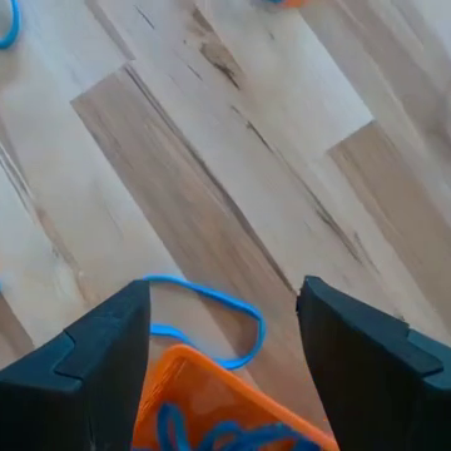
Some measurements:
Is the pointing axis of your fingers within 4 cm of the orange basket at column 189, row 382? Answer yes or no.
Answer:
No.
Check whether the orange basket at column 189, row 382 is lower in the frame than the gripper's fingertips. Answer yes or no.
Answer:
Yes.
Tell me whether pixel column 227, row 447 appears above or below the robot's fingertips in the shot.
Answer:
Below.
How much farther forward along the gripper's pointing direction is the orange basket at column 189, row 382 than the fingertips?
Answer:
7.1 cm.
